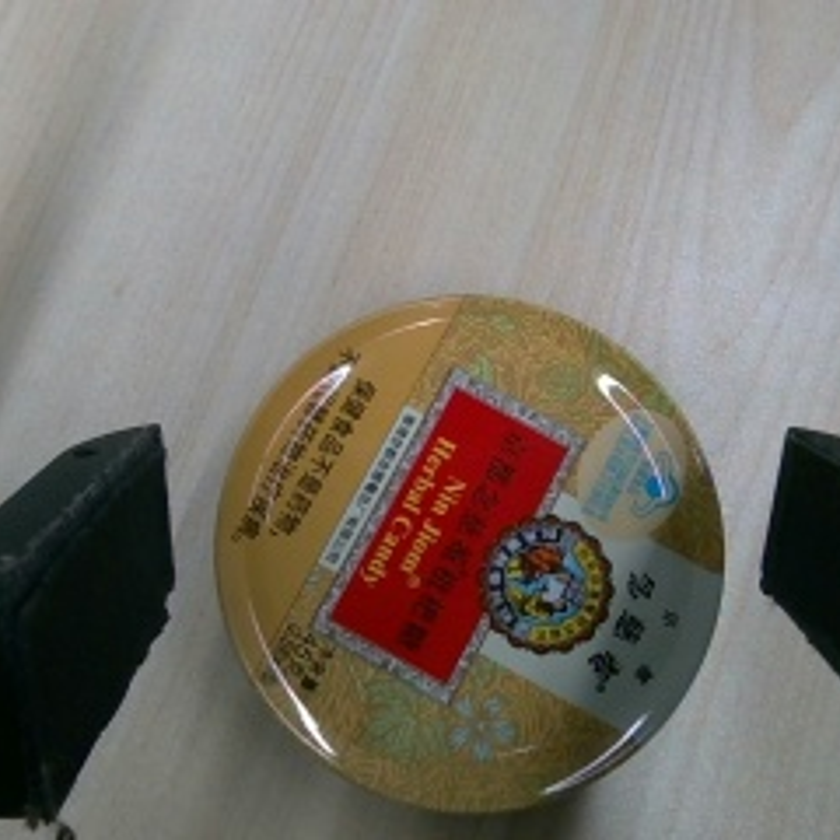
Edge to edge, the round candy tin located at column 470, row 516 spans 6.9cm.
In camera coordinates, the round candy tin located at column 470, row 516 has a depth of 10.4cm.
